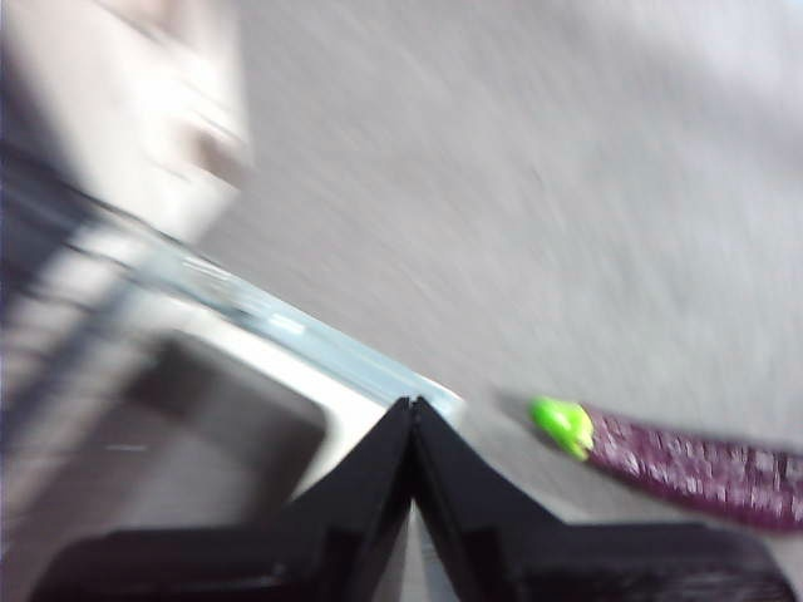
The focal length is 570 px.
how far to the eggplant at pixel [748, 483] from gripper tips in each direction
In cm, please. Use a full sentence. To land the fingertips on the eggplant, translate the gripper 16.6 centimetres to the right, 11.3 centimetres down and 13.0 centimetres forward.
